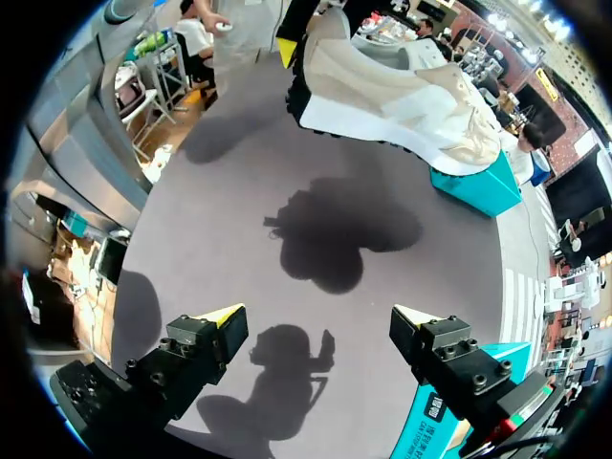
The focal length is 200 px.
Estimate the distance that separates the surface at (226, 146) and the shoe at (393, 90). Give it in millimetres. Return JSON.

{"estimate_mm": 382}

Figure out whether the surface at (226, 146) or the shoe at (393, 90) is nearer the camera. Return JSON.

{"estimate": "shoe at (393, 90)"}

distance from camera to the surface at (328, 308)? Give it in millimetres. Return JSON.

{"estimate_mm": 320}

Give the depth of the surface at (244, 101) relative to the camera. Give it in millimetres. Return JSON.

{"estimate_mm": 446}

